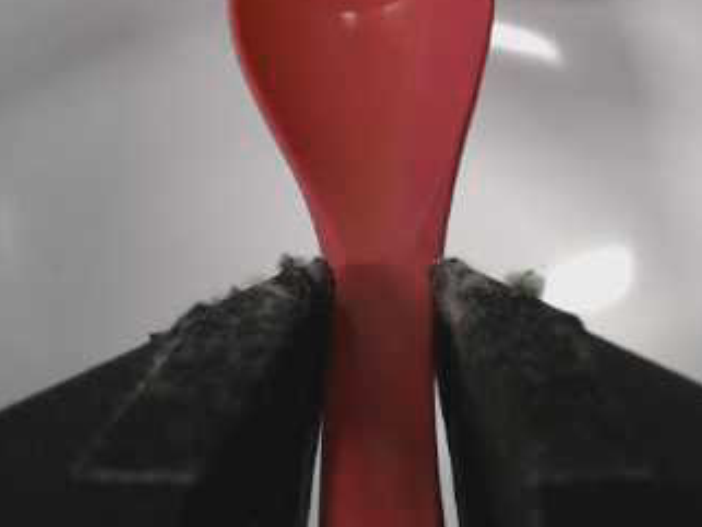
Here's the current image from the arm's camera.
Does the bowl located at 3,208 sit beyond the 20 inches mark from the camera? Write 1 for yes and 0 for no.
0

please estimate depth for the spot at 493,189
24.3 centimeters

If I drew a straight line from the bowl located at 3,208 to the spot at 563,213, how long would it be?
9.2 centimeters

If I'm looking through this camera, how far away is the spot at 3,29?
21.7 centimeters

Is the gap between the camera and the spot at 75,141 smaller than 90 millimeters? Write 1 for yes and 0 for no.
0

